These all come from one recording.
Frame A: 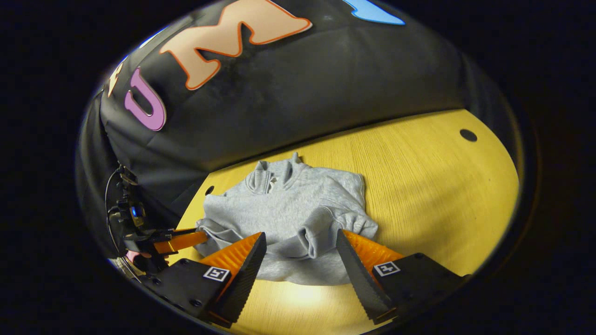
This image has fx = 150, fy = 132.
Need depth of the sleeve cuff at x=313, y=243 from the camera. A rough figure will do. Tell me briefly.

Approximately 13 cm.

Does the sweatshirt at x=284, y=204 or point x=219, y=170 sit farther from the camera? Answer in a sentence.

It's point x=219, y=170.

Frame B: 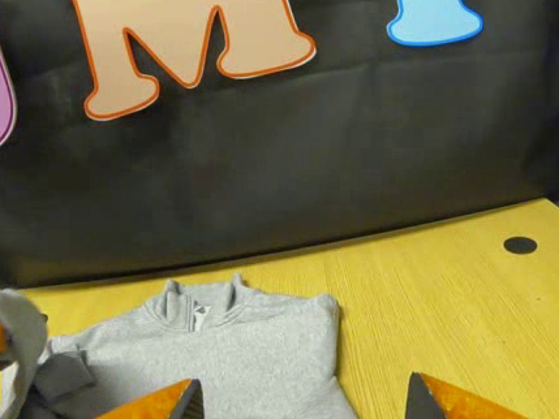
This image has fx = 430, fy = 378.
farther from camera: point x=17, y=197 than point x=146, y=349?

yep

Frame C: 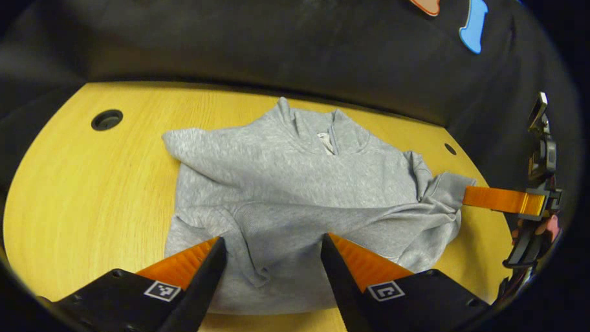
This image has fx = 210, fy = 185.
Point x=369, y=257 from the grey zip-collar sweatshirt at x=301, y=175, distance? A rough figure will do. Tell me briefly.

Straight line: 15 cm.

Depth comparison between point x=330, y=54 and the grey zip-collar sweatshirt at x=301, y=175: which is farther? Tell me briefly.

point x=330, y=54

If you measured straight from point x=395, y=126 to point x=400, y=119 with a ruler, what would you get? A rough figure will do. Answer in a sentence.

It's about 6 cm.

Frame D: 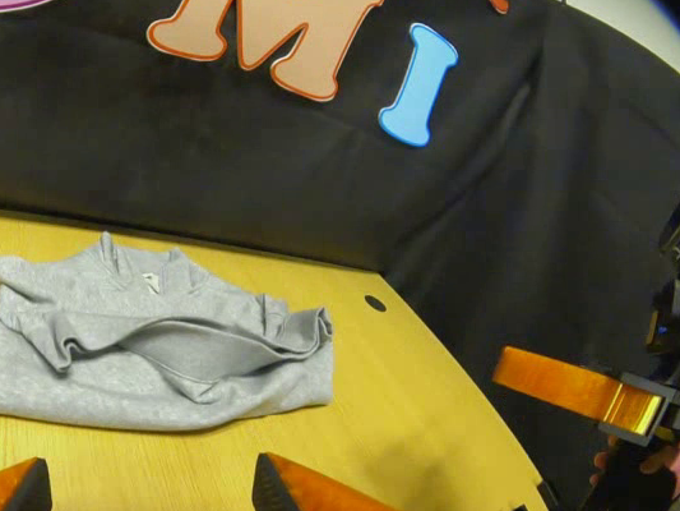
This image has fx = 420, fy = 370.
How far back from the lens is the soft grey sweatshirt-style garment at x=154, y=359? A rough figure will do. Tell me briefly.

Around 34 cm.

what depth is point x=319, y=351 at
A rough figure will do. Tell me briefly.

Roughly 49 cm from the viewpoint.

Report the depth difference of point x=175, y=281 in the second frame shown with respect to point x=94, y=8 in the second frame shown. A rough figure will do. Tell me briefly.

By about 18 cm.

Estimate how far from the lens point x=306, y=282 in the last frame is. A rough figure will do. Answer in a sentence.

Point x=306, y=282 in the last frame sits about 74 cm away.

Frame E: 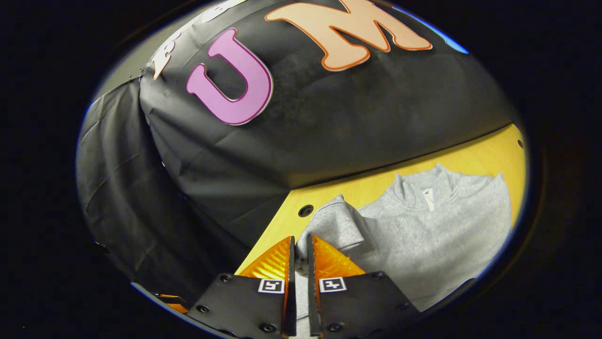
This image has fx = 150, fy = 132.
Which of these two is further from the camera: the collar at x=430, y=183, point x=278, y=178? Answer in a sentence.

Point x=278, y=178 is the farther one.

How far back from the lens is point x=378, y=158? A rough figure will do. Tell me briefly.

36 cm or so.

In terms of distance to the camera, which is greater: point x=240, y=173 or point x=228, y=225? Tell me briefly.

Point x=228, y=225, I'd say.

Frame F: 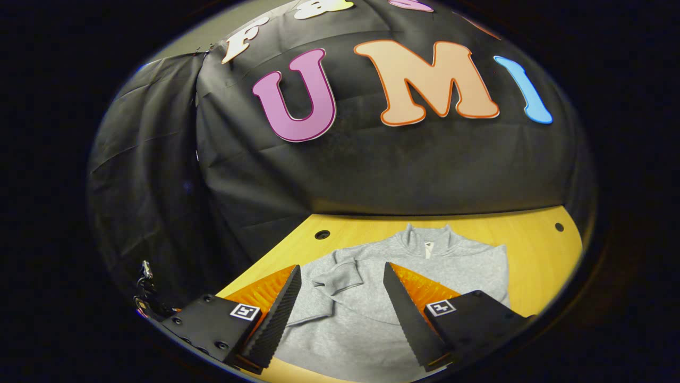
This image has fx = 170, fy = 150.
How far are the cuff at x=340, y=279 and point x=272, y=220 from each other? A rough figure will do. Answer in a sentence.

The distance is about 43 cm.

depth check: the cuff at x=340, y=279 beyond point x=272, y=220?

nope

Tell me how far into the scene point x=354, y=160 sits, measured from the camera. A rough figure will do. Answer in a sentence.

It's roughly 47 cm from the lens.

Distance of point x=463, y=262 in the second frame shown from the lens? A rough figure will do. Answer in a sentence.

Point x=463, y=262 in the second frame shown sits about 56 cm away.

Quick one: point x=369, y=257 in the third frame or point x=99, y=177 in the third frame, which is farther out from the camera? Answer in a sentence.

Point x=99, y=177 in the third frame is more distant.

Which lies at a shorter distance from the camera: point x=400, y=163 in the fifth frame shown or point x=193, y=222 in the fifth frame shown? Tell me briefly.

point x=400, y=163 in the fifth frame shown

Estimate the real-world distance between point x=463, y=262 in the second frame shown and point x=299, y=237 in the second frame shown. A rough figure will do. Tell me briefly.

Close to 27 cm.

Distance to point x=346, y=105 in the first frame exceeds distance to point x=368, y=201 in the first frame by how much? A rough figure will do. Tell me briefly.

By about 11 cm.

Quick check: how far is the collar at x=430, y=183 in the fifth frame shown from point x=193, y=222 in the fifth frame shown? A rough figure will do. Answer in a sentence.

The distance is about 91 cm.

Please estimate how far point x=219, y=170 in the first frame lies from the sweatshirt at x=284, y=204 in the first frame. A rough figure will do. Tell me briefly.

Around 46 cm.

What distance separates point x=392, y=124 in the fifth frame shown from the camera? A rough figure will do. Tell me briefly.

Roughly 29 cm.

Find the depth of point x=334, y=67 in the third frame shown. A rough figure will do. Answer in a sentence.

The camera is 33 cm from point x=334, y=67 in the third frame shown.

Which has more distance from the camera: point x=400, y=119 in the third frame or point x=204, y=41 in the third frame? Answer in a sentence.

That's point x=400, y=119 in the third frame.

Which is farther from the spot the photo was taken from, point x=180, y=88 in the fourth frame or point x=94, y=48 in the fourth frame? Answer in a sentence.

Point x=180, y=88 in the fourth frame is the farther one.

